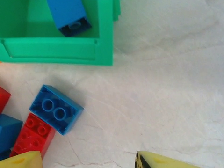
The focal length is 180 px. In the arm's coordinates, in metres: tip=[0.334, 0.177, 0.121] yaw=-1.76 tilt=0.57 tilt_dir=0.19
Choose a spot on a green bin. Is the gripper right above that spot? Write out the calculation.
Green bin: at (55, 53)
Where the gripper would land: (111, 130)
Gap right in the picture: about -0.046 m
Gap up in the picture: about 0.077 m
Picture right, in the arm's axes = (cos(yaw), sin(yaw)) = (cos(-1.76), sin(-1.76)) = (-0.188, -0.982)
Picture up, in the arm's axes = (-sin(yaw), cos(yaw)) = (0.982, -0.188)
Move = gap right * picture right + gap up * picture up = -0.046 * (-0.188, -0.982) + 0.077 * (0.982, -0.188) = (0.084, 0.031) m
Goal = tip + move = (0.334, 0.177) + (0.084, 0.031) = (0.418, 0.208) m
Distance to move = sqrt(0.084^2 + 0.031^2) = 0.090 m
Lined up (within 0.02 m)? 0.090 >= 0.02, so no
